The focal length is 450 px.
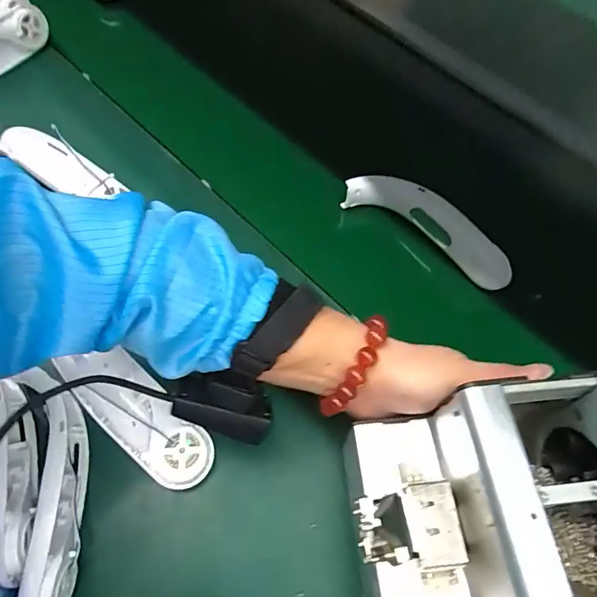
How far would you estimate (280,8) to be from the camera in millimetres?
1139

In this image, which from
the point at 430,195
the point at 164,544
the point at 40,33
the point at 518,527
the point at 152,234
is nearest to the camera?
the point at 518,527

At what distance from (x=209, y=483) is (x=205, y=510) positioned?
0.020 m

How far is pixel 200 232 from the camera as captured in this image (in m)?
0.281

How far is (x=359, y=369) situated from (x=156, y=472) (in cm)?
18.9

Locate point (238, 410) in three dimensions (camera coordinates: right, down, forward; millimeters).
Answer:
(-41, 75, 305)

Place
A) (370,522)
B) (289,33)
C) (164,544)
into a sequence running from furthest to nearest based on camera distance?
1. (289,33)
2. (164,544)
3. (370,522)

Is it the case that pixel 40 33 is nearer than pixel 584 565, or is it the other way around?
pixel 584 565

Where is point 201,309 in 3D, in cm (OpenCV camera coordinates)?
(-5.7, 0.7, 26.8)

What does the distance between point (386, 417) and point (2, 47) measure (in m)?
0.626

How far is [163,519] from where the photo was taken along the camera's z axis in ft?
1.188

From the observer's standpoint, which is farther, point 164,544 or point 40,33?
point 40,33

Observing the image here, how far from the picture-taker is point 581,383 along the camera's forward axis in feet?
0.876

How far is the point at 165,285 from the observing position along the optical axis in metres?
0.257

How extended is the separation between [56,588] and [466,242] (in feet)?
1.543

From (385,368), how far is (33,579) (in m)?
0.272

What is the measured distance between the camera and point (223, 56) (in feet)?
4.323

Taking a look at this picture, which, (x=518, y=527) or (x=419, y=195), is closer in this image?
(x=518, y=527)

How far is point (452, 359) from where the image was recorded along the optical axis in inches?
11.63

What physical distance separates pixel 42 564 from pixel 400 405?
0.263 meters

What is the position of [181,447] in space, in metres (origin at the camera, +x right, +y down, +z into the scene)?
(-0.094, 0.120, 0.364)

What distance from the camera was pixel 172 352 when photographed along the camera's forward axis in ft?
0.912

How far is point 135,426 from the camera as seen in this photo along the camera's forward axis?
380mm
